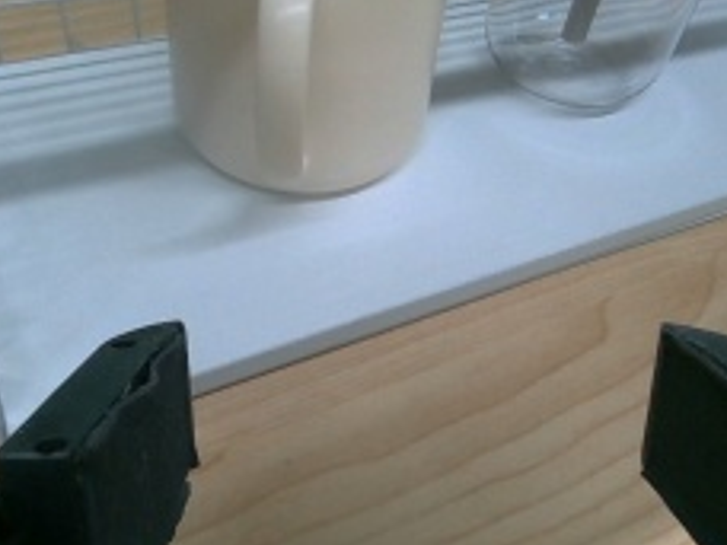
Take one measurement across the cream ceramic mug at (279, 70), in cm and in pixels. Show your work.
True span ≈ 7.6 cm
Edge pixels: (173, 70), (432, 70)
Span in the image = 432 − 173 = 259 px
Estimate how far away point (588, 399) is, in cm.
20.8
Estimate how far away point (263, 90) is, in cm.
15.8
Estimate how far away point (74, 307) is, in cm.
18.9
